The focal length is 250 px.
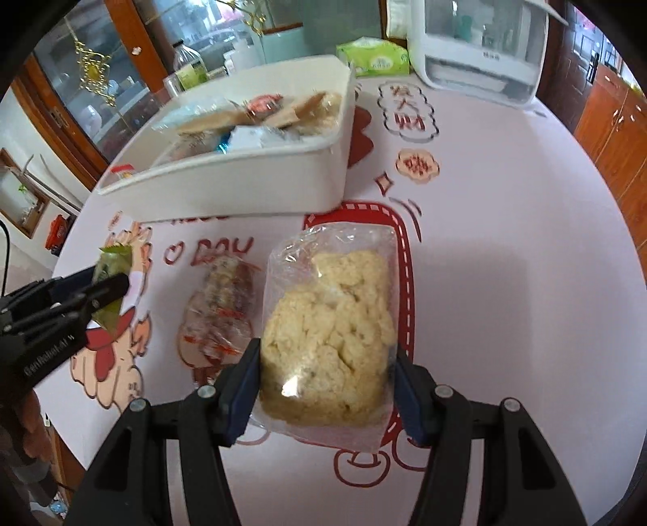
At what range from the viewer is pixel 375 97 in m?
0.321

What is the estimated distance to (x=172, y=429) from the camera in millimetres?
61

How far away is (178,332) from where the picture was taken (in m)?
0.201

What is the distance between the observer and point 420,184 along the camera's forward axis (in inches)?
8.99

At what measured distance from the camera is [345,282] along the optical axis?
4.31 inches

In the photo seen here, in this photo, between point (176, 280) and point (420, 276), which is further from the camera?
point (176, 280)

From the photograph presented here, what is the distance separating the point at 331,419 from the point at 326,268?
6.9cm

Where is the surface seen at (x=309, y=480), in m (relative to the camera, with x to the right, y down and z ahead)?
(-0.011, 0.148, 0.137)

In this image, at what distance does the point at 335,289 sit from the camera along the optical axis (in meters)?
0.109

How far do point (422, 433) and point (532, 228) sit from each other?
0.248 metres

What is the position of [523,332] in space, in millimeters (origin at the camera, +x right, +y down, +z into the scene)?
(167, 45, 153)

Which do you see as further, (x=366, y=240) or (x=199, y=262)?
(x=199, y=262)

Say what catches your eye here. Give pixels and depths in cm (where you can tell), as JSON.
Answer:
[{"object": "table", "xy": [283, 232], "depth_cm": 22.7}, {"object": "pink cartoon cloth", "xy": [506, 243], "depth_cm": 18.8}, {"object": "green tissue pack", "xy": [374, 59]}]

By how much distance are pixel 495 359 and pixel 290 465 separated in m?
0.175

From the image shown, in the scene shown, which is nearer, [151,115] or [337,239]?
[337,239]

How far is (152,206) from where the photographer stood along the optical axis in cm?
23.5

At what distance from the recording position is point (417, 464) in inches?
5.15

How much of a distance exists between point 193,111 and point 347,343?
0.319 metres
